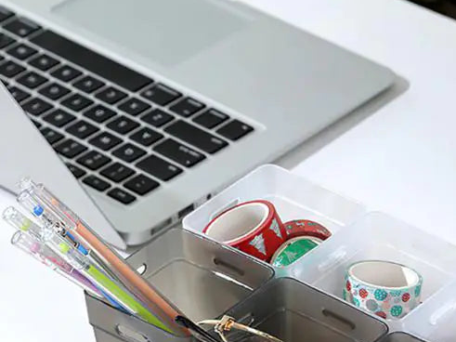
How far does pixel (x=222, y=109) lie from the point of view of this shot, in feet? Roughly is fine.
5 feet.

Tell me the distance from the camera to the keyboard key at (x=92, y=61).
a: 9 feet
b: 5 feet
b

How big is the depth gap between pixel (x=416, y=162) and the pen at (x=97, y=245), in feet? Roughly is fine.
1 foot.

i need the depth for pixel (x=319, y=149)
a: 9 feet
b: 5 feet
b

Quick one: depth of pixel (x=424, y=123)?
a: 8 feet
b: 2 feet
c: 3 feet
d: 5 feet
d

